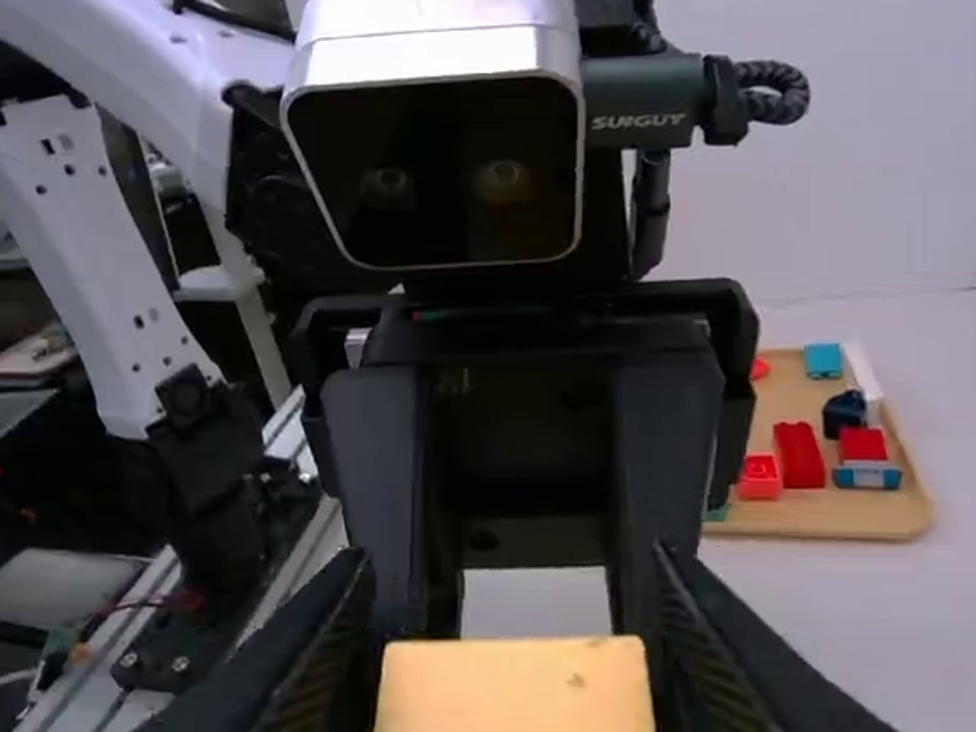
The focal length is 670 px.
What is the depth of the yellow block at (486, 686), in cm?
8.1
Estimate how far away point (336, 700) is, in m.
0.078
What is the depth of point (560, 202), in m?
0.108
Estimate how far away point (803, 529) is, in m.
0.504
